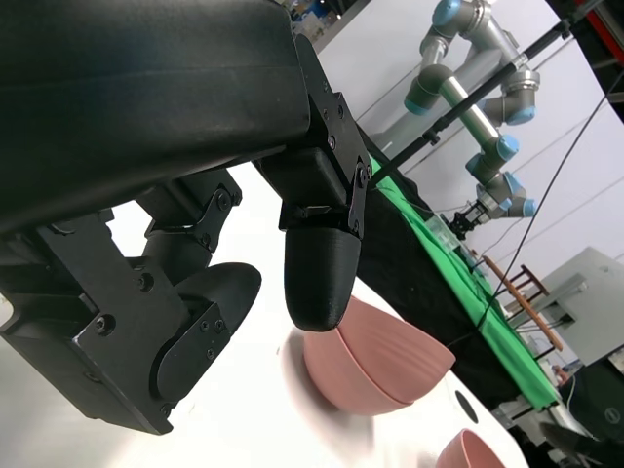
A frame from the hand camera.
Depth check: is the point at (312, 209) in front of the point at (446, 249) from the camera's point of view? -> Yes.
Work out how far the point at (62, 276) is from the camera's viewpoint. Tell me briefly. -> Roughly 7.4 cm from the viewpoint.
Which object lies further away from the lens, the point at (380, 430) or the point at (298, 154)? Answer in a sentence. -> The point at (380, 430) is more distant.
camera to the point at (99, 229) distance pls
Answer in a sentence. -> That's 7.9 cm.
